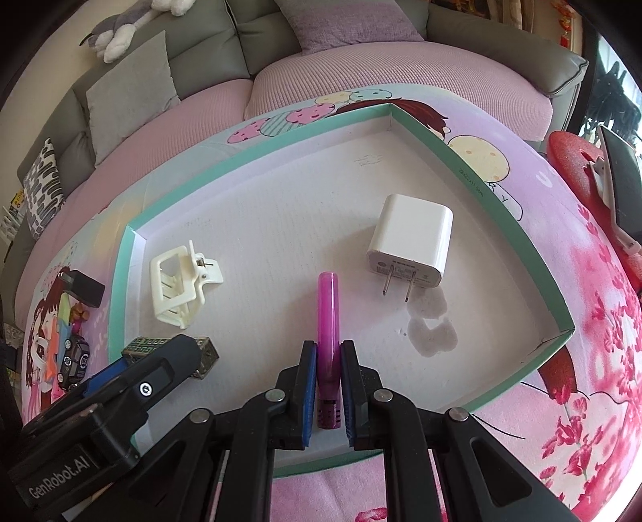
Input: How distant is the white plug charger at (411,240) from the point at (123,208)?
Output: Approx. 398 mm
Input: Farther one, the white plug charger at (411,240) or the point at (357,375)?
Output: The white plug charger at (411,240)
Input: How much distance separates the camera from the slim pink lighter at (326,305)?
Output: Approx. 123 mm
Input: Estimate depth: the damp stain at (433,325).
Output: Approx. 125 mm
Input: Is the point at (389,402) less than 30 mm away from where the picture was taken?
Output: Nope
Input: Along the optical axis, what's the offset from the point at (352,389) to the point at (474,155)?
Output: Approx. 82 mm
Input: Of the point at (196,268) and the point at (123,208), is the latter farther from the camera?
Output: Yep
Input: please estimate depth for the point at (163,284)
Output: Approx. 142 mm
